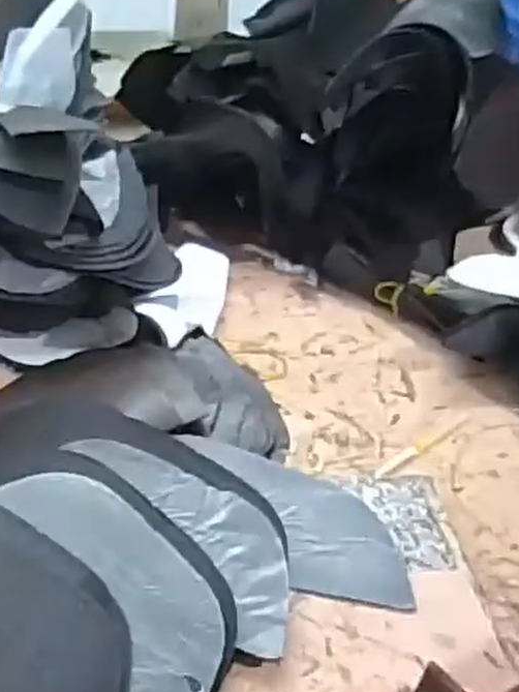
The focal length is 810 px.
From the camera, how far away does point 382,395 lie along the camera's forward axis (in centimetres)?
68.8

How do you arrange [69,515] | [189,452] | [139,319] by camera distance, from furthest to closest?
[139,319], [189,452], [69,515]

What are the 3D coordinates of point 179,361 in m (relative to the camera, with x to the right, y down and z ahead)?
(-0.063, 0.013, 0.622)

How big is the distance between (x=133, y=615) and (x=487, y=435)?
33.9cm

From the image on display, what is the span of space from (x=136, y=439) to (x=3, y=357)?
0.18 m

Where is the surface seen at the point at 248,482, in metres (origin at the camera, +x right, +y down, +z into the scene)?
(-0.009, 0.092, 0.544)

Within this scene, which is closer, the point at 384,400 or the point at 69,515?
the point at 69,515

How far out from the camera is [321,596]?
496 mm

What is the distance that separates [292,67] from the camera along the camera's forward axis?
83.8cm

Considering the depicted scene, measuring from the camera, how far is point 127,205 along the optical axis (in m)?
0.73

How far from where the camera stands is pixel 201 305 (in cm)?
71.5

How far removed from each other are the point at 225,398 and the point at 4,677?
0.26 metres

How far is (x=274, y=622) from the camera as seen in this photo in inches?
18.26

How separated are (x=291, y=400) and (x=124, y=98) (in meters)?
0.48

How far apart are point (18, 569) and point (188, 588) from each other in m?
0.10

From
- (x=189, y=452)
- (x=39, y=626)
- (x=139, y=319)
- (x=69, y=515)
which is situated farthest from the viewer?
(x=139, y=319)

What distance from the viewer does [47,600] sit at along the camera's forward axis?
450 mm

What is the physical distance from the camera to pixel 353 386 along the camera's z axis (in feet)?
2.27

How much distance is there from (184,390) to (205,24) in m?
0.67

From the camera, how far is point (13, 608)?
0.44 meters

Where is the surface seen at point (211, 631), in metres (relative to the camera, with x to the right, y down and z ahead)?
(-0.027, 0.159, 0.443)

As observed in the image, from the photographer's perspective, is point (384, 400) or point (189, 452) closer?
point (189, 452)
